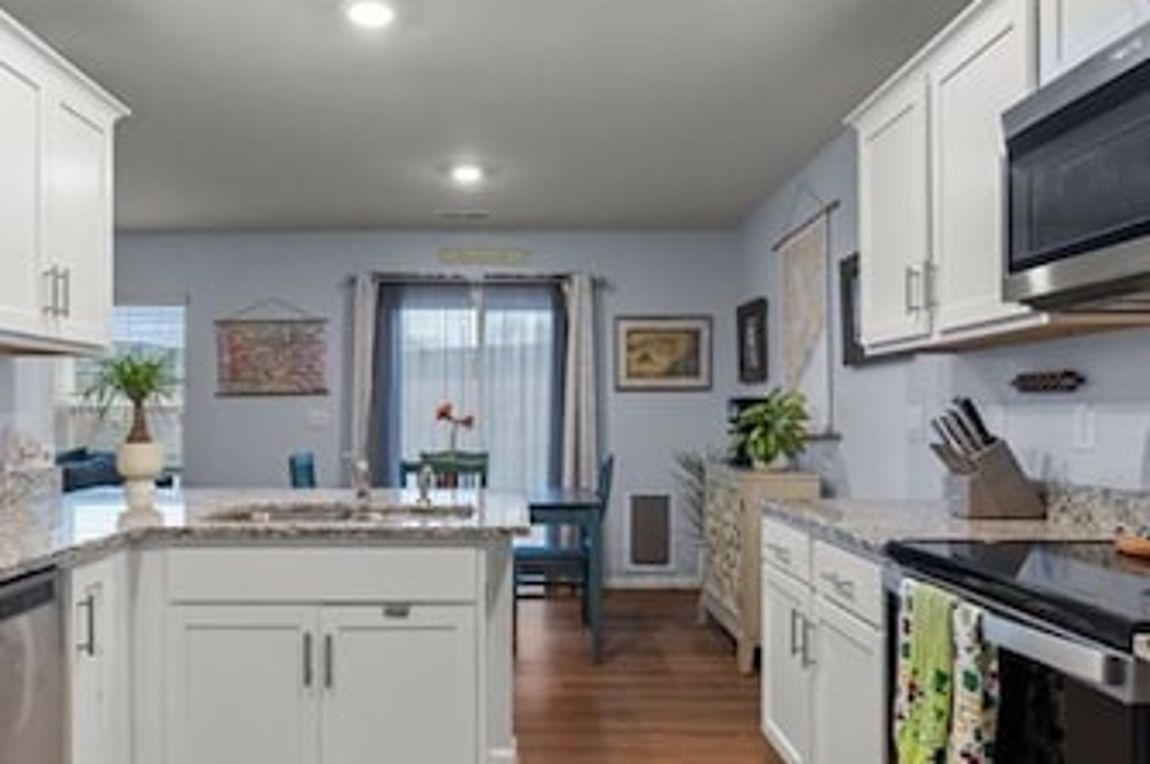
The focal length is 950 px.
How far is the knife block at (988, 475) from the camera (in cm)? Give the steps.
Edges: (944, 487), (1043, 487)
Real span ≈ 26.0 cm
Span in the image = 1043 − 944 = 99 px
Distance from the camera = focal length × real span ÷ span in the image = 950 × 26.0 ÷ 99 = 249.5 cm
